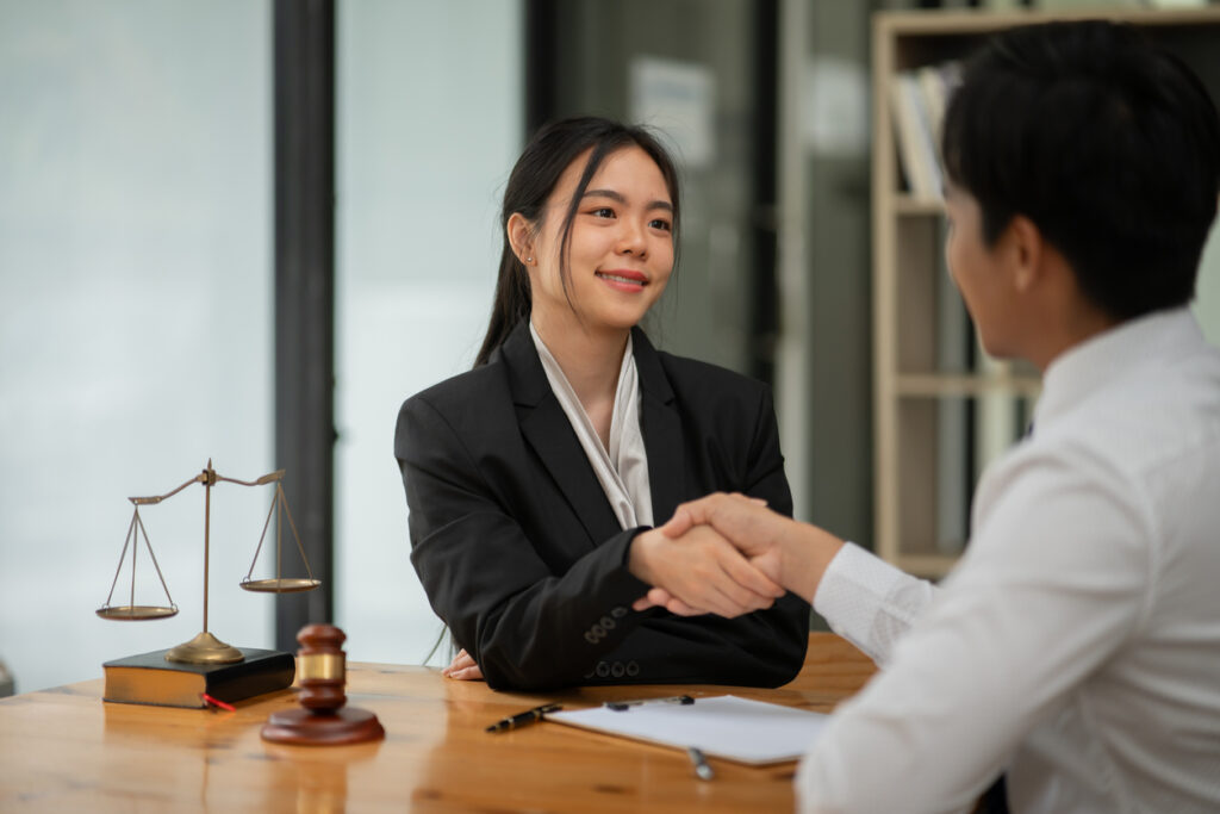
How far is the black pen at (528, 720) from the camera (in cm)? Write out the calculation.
Edges: (487, 732), (561, 705)
Real span across the view ≈ 6.4 cm
Span in the image = √((561 − 487)² + (732 − 705)²) = 79 px
Focal length ≈ 2530 px
Distance = focal length × real span / span in the image = 2530 × 6.4 / 79 = 205.0 cm
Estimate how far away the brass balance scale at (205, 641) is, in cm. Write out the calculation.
Edges: (111, 581), (321, 581)
Real span across the view ≈ 18.0 cm
Span in the image = 321 − 111 = 210 px
Distance = focal length × real span / span in the image = 2530 × 18.0 / 210 = 216.9 cm
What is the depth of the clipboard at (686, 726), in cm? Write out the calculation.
Edges: (551, 712), (798, 760)
Real span across the view ≈ 20.3 cm
Span in the image = √((798 − 551)² + (760 − 712)²) = 252 px
Distance = focal length × real span / span in the image = 2530 × 20.3 / 252 = 203.8 cm
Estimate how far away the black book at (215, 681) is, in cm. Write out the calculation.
Edges: (103, 680), (295, 675)
Real span across the view ≈ 16.3 cm
Span in the image = √((295 − 103)² + (680 − 675)²) = 192 px
Distance = focal length × real span / span in the image = 2530 × 16.3 / 192 = 214.8 cm
